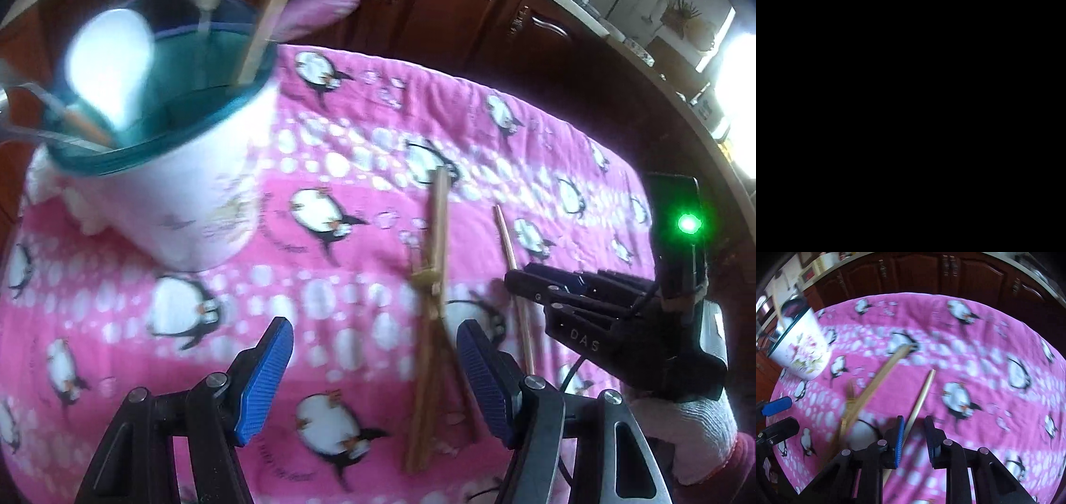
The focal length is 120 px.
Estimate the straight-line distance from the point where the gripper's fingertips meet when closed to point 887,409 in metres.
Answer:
0.03

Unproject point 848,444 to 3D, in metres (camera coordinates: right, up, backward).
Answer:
(-0.076, -0.066, -0.119)

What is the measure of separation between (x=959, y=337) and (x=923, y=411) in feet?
0.39

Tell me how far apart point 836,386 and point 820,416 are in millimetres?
55

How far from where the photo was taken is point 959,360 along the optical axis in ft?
0.50

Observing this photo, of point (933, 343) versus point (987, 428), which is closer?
point (987, 428)

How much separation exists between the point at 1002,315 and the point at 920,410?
20.4cm

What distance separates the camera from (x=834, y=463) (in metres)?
0.05

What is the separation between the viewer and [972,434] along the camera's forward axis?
113mm

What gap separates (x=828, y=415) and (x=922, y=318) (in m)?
0.21

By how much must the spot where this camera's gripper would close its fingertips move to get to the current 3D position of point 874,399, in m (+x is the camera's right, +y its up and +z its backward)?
(-0.047, 0.025, -0.014)

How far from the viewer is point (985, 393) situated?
0.13 metres

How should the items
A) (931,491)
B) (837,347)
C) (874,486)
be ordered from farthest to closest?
(837,347) > (931,491) > (874,486)

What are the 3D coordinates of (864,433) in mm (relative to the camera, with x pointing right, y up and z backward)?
(-56, -51, -125)

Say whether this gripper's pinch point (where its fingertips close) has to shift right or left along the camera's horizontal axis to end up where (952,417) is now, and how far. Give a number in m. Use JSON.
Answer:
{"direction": "right", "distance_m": 0.043}

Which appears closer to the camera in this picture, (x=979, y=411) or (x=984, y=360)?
(x=979, y=411)

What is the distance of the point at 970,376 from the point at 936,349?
6.1 centimetres

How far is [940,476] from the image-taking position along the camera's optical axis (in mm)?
97

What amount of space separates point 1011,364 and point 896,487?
22.1cm

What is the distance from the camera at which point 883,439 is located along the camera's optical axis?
8.0 centimetres

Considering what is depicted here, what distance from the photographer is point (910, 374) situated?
6.07 inches

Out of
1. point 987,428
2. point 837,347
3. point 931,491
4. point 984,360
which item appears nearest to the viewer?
point 931,491

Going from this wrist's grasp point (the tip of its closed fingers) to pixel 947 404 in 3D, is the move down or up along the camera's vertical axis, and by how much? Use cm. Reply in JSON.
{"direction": "up", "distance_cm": 2.0}

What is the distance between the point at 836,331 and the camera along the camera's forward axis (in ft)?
0.70

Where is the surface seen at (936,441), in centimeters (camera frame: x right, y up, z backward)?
(1.8, -3.7, -7.9)

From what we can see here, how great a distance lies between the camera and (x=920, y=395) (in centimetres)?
13.9

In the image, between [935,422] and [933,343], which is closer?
[935,422]
